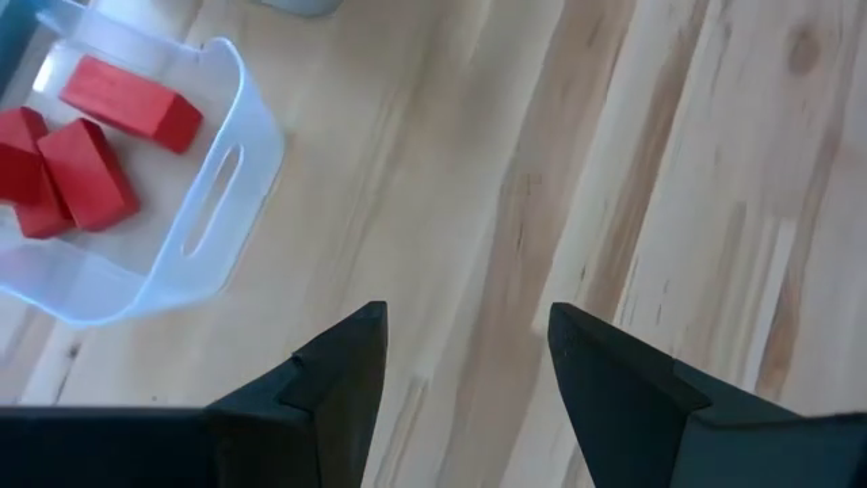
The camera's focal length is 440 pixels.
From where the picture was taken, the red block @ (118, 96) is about 24.4 centimetres away.
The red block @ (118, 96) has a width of 3.1 centimetres.
